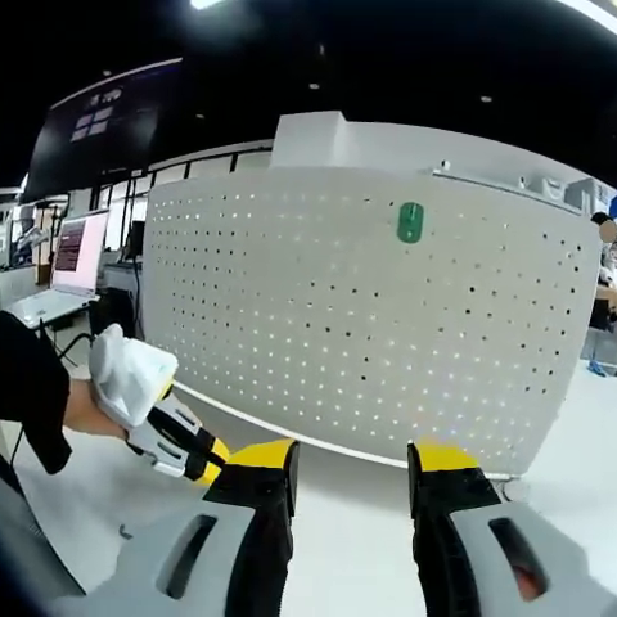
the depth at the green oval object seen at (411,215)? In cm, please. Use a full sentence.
The green oval object seen at (411,215) lies at roughly 27.0 centimetres from the camera.

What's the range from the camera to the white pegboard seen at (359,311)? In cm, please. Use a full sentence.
From the look of it, the white pegboard seen at (359,311) is 30.8 centimetres from the camera.

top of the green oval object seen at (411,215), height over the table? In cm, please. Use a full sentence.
The top of the green oval object seen at (411,215) is 33.0 centimetres above the table.

